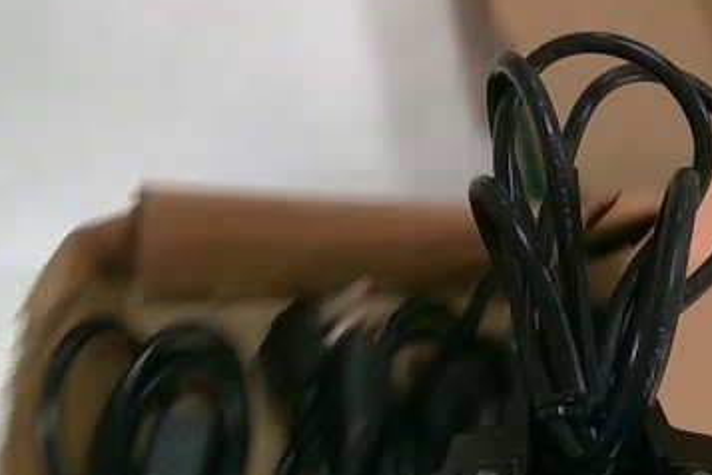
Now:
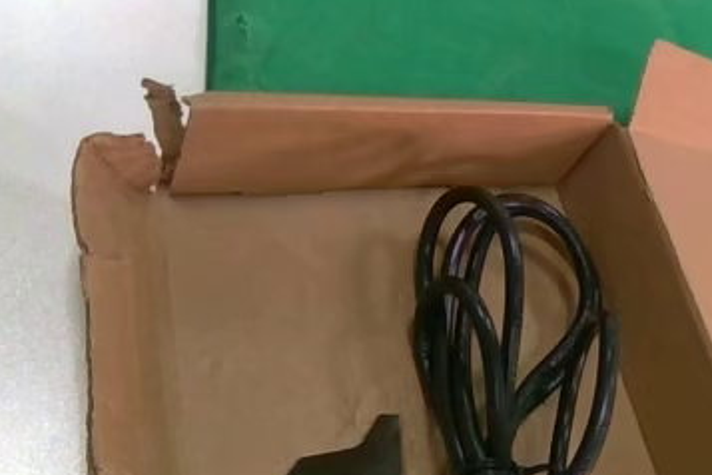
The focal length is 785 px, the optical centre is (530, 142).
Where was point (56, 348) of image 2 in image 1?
out of view
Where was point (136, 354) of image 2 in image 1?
out of view
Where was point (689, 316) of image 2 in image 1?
out of view
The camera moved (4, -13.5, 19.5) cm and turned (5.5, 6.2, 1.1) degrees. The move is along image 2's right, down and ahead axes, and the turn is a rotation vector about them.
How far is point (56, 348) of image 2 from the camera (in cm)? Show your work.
In image 1: out of view, so can't triangulate
Depth ≈ 24.4 cm
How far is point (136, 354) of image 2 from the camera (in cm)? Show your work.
In image 1: out of view, so can't triangulate
Depth ≈ 23.1 cm
